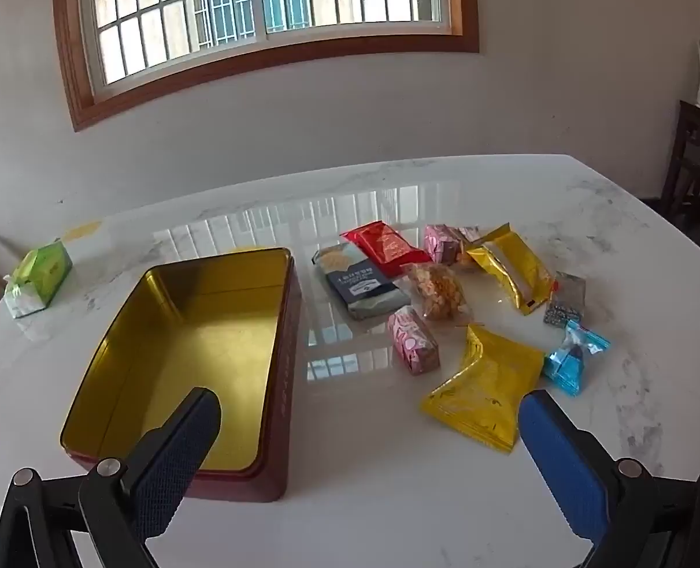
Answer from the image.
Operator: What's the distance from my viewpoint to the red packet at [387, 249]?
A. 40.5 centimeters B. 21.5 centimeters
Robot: A
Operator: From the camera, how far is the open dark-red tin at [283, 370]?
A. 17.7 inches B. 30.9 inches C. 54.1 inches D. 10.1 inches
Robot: D
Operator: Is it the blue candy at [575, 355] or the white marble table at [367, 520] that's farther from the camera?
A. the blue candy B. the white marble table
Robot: A
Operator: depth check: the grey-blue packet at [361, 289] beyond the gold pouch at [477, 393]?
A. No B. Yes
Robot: B
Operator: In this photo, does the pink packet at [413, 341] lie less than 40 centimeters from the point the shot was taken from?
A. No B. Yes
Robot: B
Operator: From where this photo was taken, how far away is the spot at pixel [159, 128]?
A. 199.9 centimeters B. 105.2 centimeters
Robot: B
